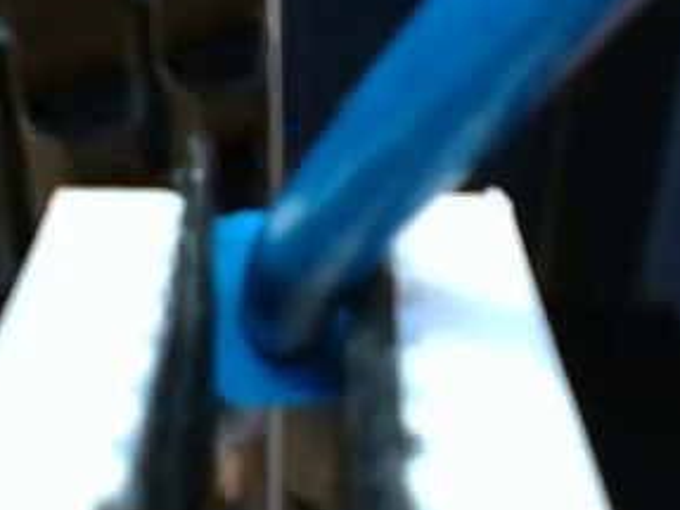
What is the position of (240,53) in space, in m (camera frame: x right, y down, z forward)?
(-0.019, -0.039, 0.277)

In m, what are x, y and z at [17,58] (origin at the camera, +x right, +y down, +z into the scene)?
(-0.055, -0.034, 0.246)

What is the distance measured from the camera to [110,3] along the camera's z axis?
252 mm

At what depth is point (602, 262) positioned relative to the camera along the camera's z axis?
41.5cm

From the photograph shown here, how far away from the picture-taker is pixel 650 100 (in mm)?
389

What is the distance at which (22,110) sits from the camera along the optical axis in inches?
9.93

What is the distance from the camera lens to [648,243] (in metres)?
0.420

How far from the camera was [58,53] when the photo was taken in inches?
9.86

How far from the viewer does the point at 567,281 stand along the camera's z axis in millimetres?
409

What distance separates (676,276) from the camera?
0.414m

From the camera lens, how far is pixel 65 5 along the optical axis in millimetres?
246
